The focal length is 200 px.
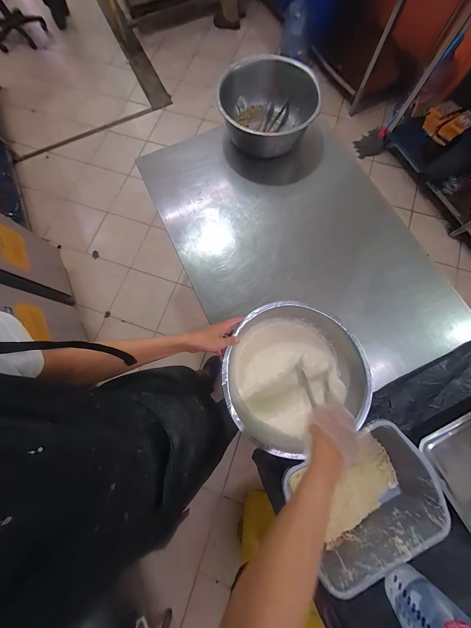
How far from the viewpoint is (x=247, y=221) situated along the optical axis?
0.78 meters

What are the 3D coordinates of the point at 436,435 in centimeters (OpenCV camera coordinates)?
(56.7, 34.2, 57.6)

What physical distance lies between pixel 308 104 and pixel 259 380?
1017mm

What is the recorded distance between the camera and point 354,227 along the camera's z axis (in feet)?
2.37

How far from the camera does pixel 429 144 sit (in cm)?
158.0

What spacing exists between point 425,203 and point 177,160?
6.455 feet

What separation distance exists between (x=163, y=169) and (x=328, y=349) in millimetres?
1030

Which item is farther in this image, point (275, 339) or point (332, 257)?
point (332, 257)

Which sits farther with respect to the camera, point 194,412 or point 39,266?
point 39,266

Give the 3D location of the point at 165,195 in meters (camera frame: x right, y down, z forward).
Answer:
(-0.341, -0.577, 0.999)

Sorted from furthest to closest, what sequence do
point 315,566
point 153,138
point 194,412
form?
1. point 153,138
2. point 194,412
3. point 315,566

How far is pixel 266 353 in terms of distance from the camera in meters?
0.63

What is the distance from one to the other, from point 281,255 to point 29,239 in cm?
161.4

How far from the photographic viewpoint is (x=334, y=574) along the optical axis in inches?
18.42

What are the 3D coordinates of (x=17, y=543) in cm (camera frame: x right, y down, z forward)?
(-19.3, 20.4, 18.2)

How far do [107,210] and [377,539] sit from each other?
2.47m

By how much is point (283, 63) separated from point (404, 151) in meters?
1.58

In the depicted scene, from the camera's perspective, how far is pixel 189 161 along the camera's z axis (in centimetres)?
87.0

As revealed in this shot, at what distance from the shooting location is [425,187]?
5.346 ft

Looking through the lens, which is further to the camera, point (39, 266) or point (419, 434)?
point (39, 266)

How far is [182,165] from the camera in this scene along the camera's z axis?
893 millimetres

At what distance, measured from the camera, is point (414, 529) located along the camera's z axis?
48.1cm

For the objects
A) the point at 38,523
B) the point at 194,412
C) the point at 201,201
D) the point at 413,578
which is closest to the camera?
the point at 38,523
